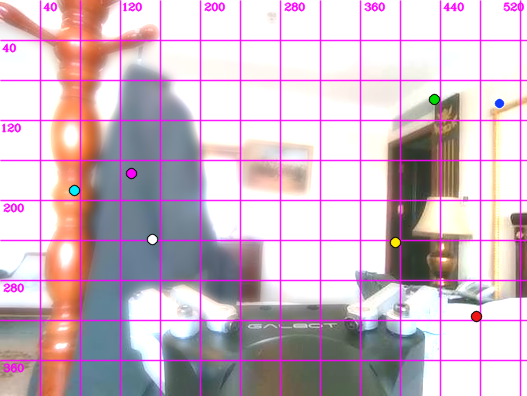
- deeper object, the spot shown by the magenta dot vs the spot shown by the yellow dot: spot shown by the yellow dot
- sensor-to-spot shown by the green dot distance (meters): 3.20
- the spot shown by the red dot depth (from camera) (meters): 1.51
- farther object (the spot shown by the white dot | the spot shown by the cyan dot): spot shown by the cyan dot
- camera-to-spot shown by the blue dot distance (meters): 2.44
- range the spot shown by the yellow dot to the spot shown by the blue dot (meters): 1.90
